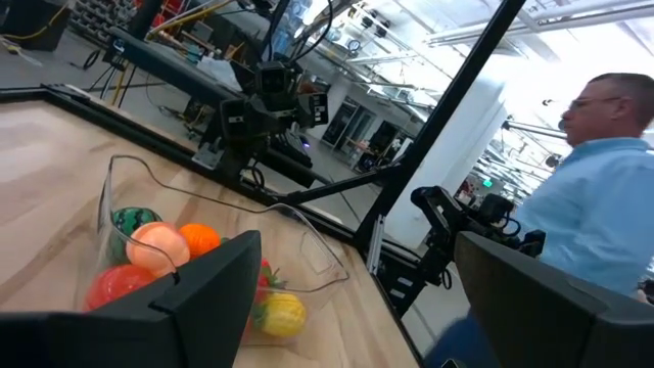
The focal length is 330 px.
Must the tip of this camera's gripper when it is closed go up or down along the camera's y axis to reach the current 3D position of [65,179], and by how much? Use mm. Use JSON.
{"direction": "up", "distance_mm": 27}

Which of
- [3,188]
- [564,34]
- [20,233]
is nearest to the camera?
[20,233]

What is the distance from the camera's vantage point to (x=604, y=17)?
2760 millimetres

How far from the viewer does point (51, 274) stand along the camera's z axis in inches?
9.87

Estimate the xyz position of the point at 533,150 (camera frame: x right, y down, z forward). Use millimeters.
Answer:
(2483, -445, 3995)

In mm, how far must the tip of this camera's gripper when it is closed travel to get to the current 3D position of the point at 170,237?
229

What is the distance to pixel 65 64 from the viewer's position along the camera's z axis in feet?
9.34

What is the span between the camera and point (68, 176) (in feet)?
1.16

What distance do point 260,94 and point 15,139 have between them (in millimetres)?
292

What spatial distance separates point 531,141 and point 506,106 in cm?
79.7

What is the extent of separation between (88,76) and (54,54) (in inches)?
13.64

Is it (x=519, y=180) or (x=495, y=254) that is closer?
(x=495, y=254)

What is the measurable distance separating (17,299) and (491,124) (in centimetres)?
390.4

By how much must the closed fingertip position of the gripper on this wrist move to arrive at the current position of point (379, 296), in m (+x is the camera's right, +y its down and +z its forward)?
(0.069, 0.155, 0.415)

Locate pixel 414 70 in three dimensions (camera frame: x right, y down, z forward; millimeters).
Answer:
(1147, -1592, 4478)

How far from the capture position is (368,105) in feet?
15.06

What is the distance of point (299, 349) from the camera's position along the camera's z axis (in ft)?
1.07

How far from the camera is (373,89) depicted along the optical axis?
4.51 metres

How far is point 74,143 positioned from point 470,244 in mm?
486

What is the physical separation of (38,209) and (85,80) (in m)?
3.22

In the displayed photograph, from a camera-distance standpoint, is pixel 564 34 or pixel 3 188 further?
pixel 564 34

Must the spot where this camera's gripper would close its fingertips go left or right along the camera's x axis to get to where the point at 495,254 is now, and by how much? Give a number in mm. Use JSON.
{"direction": "right", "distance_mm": 33}

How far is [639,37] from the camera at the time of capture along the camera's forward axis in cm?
295.4

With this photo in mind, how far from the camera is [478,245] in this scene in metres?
0.09

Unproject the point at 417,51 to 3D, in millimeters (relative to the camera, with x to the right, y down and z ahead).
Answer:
(1155, -1790, 4347)

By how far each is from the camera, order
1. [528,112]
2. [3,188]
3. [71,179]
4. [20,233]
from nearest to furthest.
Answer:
[20,233]
[3,188]
[71,179]
[528,112]

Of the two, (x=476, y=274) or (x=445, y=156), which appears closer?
(x=476, y=274)
